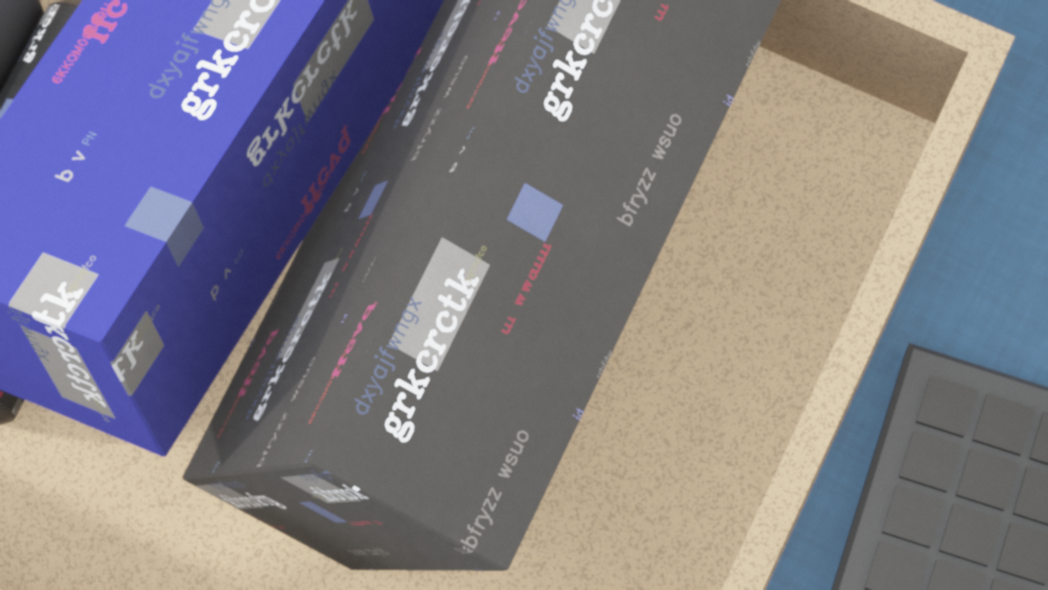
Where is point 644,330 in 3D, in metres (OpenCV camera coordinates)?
(0.040, 0.012, 1.000)

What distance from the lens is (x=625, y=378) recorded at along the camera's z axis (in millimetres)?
996

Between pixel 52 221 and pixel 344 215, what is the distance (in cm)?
10.5

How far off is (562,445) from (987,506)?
0.186 meters

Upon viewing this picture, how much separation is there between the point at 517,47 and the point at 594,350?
88mm

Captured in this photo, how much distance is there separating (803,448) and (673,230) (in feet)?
0.395

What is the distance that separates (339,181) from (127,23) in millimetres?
87

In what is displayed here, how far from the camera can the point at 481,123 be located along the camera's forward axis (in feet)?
2.791

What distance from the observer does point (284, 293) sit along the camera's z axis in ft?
3.171

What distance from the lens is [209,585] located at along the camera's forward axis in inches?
38.55

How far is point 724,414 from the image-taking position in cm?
99.2

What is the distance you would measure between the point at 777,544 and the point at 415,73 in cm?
18.9

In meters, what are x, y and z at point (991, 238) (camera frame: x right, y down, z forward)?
(0.155, -0.019, 1.012)

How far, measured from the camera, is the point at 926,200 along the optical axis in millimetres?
936

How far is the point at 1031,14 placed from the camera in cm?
103.3

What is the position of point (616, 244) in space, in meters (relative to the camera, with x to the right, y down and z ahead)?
(0.026, -0.014, 0.862)

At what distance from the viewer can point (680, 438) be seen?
3.249 feet

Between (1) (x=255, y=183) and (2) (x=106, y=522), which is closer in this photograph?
(1) (x=255, y=183)

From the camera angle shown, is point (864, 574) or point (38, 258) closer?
point (38, 258)

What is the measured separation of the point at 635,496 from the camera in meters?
0.986

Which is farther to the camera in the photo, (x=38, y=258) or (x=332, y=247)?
(x=332, y=247)
